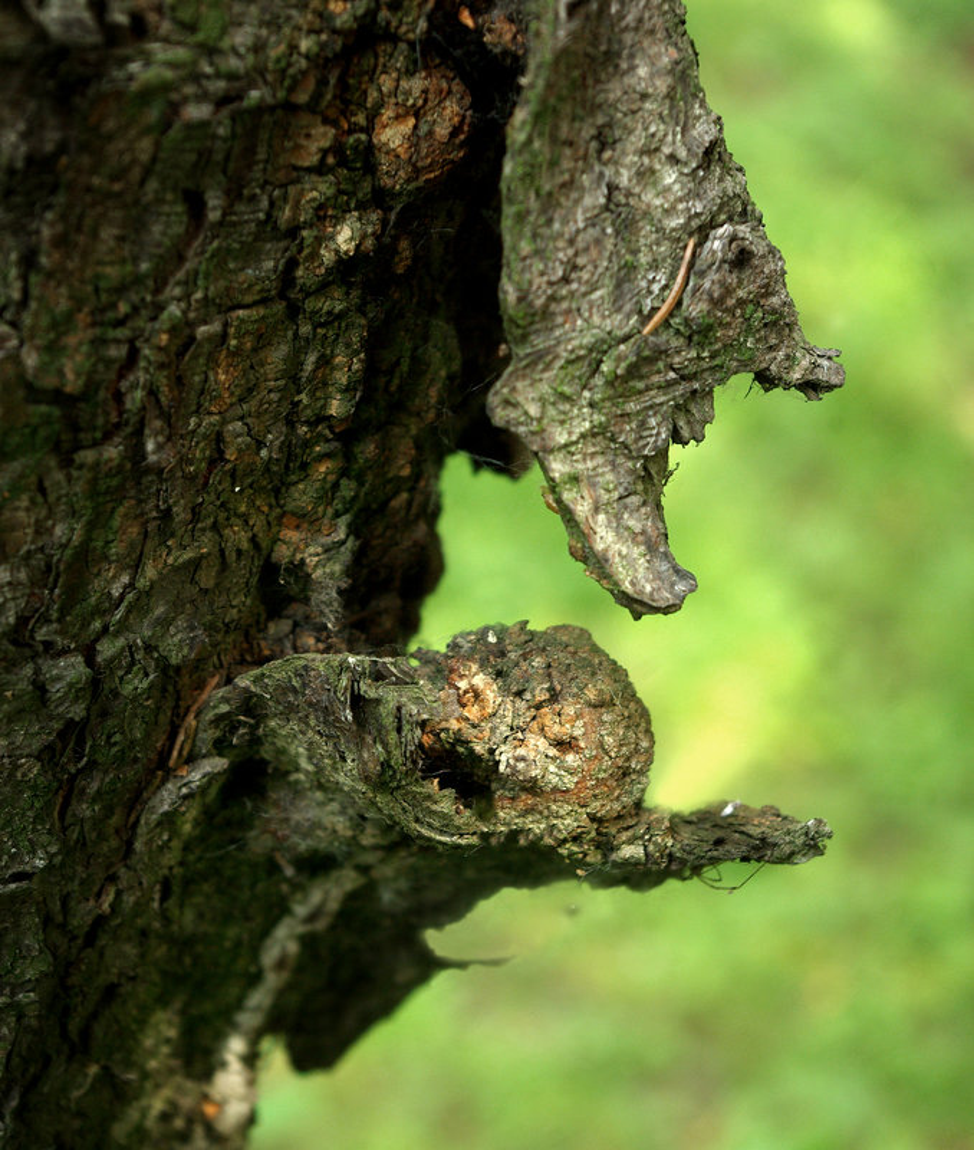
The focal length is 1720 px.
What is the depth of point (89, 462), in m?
0.283
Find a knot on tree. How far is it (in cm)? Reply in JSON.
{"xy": [537, 729], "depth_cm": 31.0}
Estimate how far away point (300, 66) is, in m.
0.273
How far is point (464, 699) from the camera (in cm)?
31.2
